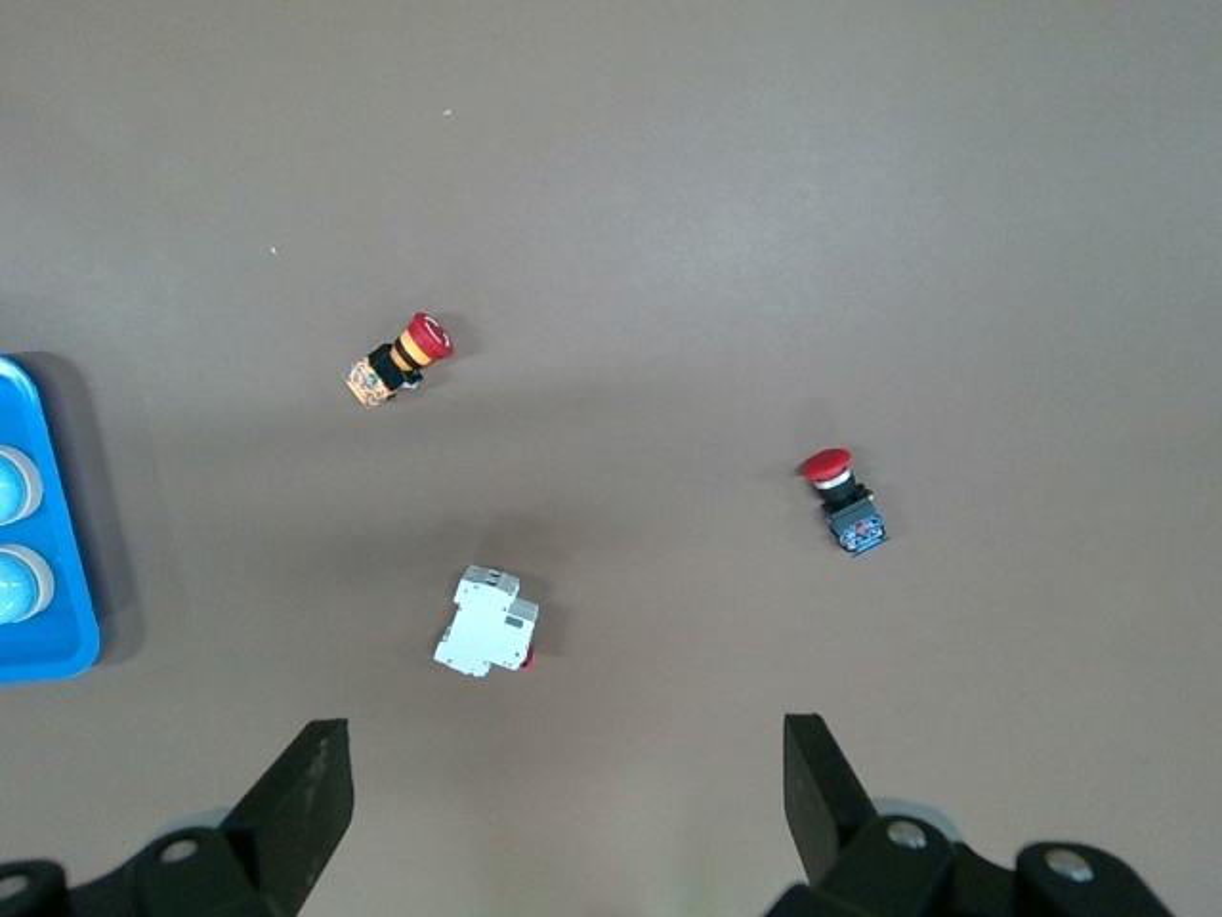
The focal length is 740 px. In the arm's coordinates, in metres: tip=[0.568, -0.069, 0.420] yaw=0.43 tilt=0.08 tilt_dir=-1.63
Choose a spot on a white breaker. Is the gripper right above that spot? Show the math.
White breaker: pixel (489, 635)
Where the gripper would land: (617, 435)
Offset right in the image ≈ -0.100 m
Offset up in the image ≈ -0.152 m
Image right, in the arm's axes = (cos(yaw), sin(yaw)) = (cos(0.43), sin(0.43)) = (0.909, 0.417)
Image up, in the arm's axes = (-sin(yaw), cos(yaw)) = (-0.417, 0.909)
Move = offset right × image right + offset up × image up = -0.100 × (0.909, 0.417) + (-0.152) × (-0.417, 0.909) = (-0.028, -0.180) m
Target = tip + move = (0.568, -0.069) + (-0.028, -0.180) = (0.540, -0.249) m
Distance to move = √((-0.028)² + (-0.180)²) = 0.182 m
Lined up (within 0.02 m)? 0.182 ≥ 0.02, so no
